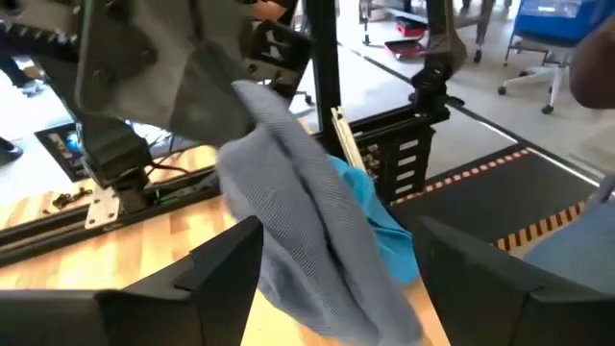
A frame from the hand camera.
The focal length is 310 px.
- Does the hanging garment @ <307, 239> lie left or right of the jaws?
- left
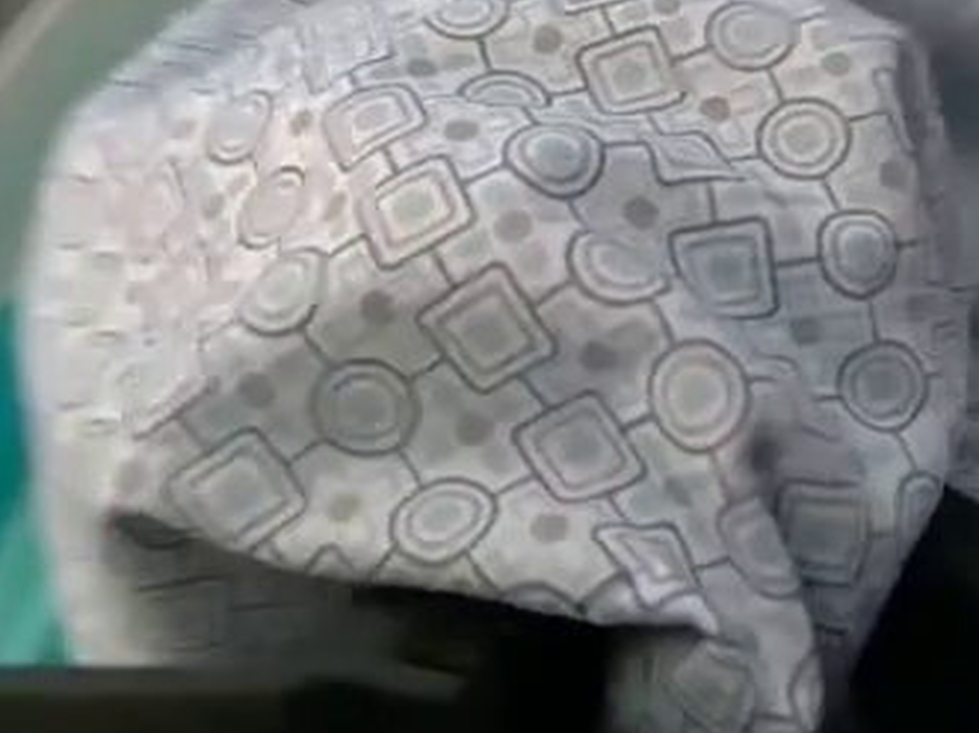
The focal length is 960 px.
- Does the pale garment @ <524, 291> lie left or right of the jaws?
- left
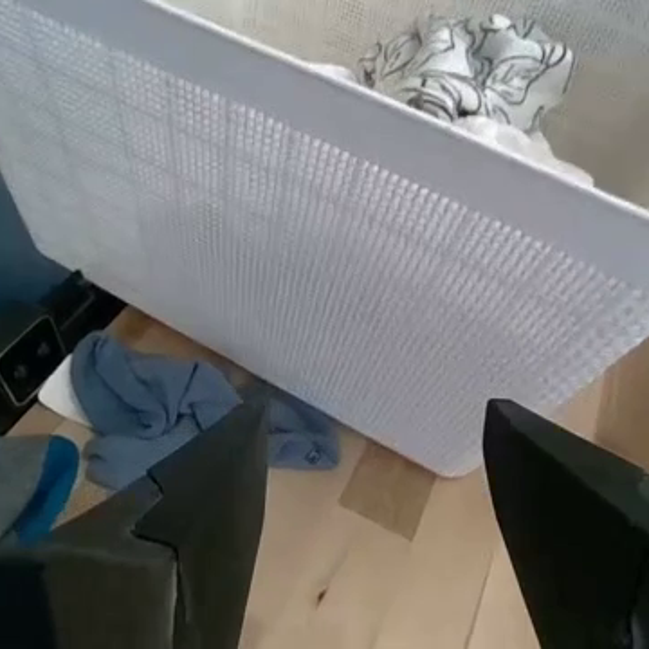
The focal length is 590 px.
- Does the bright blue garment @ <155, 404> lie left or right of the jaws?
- left
